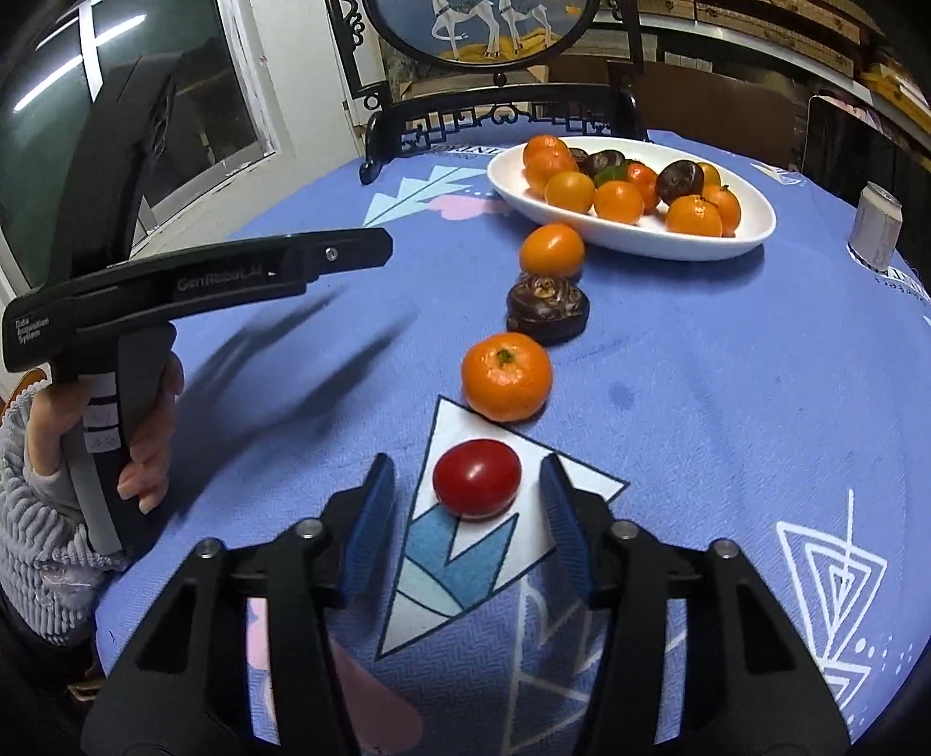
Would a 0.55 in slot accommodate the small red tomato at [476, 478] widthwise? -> no
